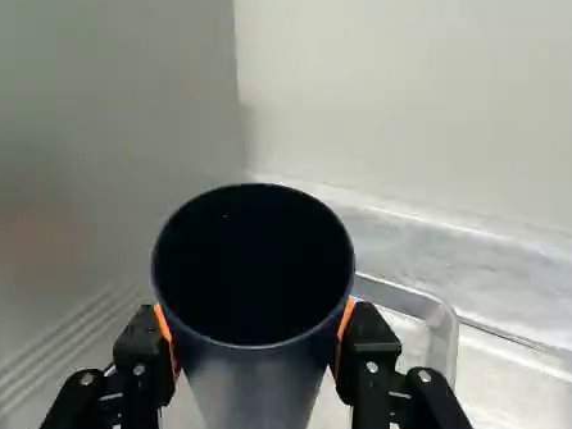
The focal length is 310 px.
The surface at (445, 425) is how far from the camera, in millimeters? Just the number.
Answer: 101
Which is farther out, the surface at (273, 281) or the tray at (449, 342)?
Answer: tray at (449, 342)
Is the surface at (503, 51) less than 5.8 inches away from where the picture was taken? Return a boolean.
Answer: False
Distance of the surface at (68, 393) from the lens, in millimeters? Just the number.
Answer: 100
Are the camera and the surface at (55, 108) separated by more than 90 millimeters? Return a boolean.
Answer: True
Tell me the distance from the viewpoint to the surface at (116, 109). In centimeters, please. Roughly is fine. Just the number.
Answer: 19
